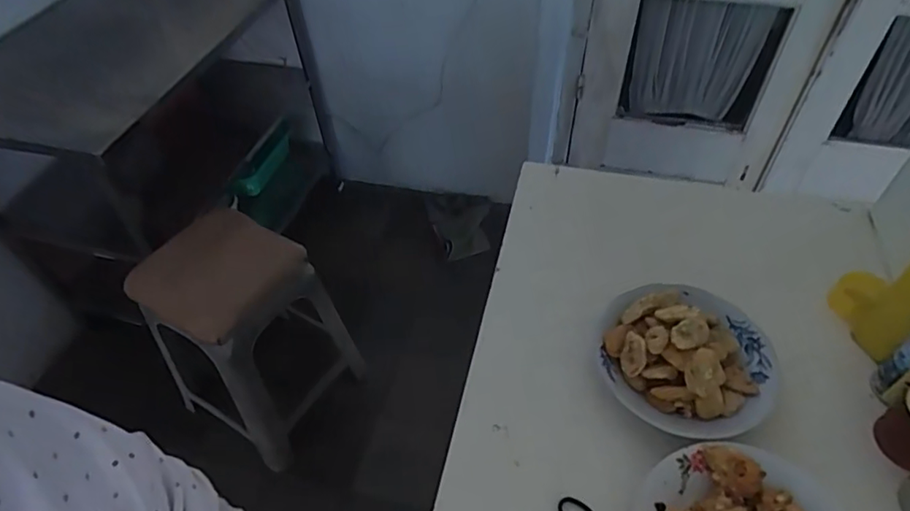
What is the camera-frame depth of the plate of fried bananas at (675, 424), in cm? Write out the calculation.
Edge pixels: (596, 360), (777, 360)
Physical size across the line of sight ≈ 20.2 cm
Size in pixels = 777 - 596 = 181 px
Focal length ≈ 570 px
Distance from the camera = focal length × physical size / size in pixels = 570 × 20.2 / 181 = 63.6 cm
